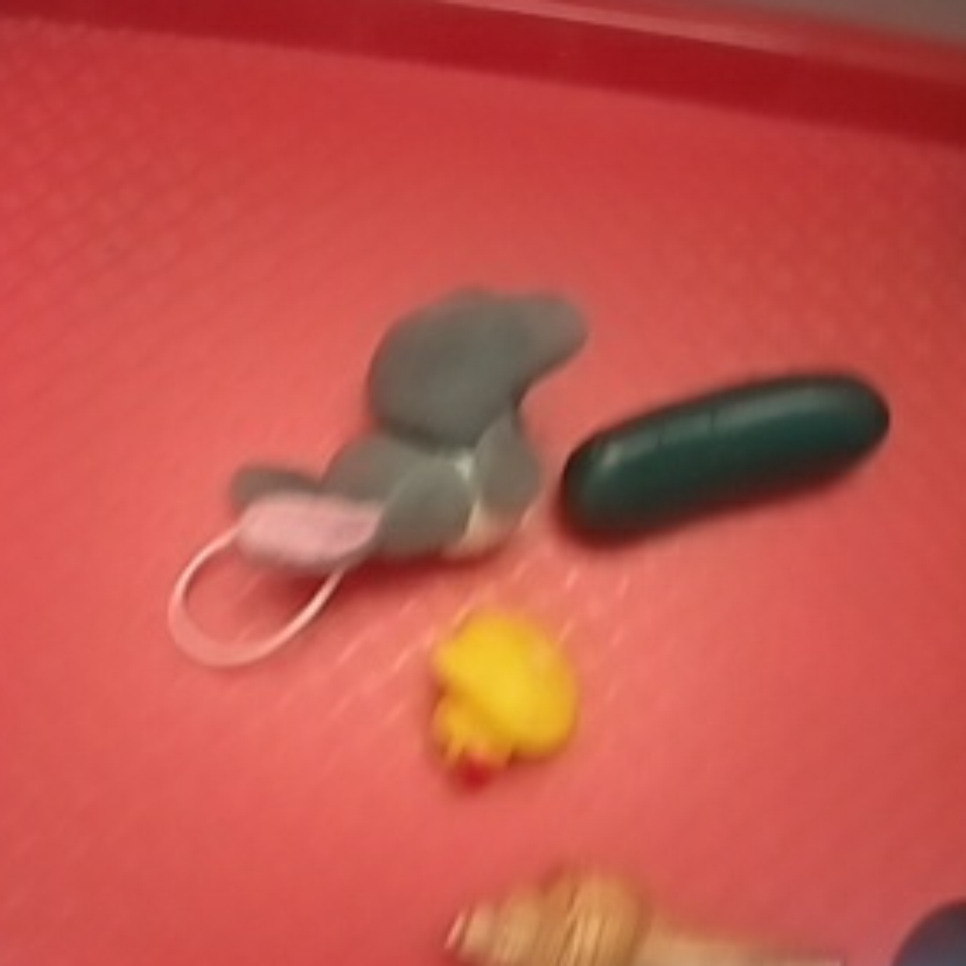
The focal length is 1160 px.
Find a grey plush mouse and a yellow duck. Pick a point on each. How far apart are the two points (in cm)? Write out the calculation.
Grey plush mouse: at (442, 477), depth ≈ 25.3 cm
Yellow duck: at (505, 708), depth ≈ 25.3 cm
Difference in the image plane ≈ 5.2 cm
Depth difference = 25.3 − 25.3 = 0.0 cm
Distance = √(difference in the image plane² + depth difference²) = √(5.2² + 0.0²) = 5.2 cm
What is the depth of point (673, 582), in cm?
27.6
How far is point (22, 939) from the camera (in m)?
0.264
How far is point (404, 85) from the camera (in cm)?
30.5
